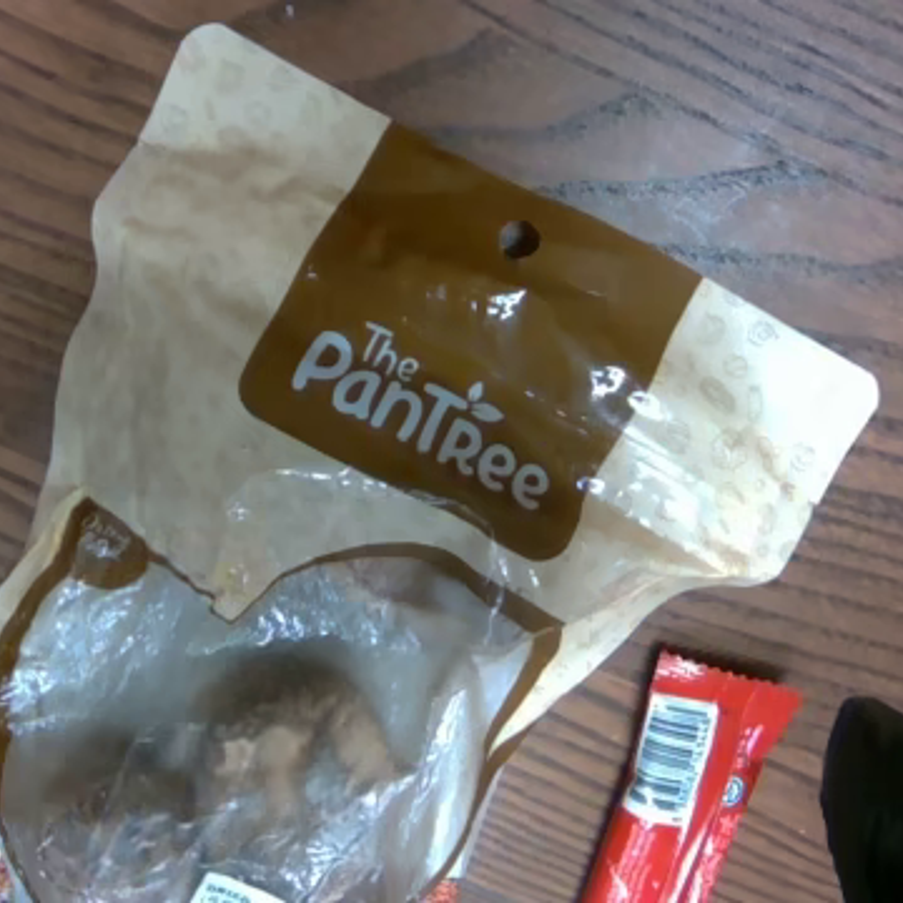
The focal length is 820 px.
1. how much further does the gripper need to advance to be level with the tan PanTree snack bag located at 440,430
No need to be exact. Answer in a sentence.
The along-axis distance from the fingertips to the tan PanTree snack bag located at 440,430 works out to 7 cm.
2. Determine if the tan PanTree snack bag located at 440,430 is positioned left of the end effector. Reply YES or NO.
NO.
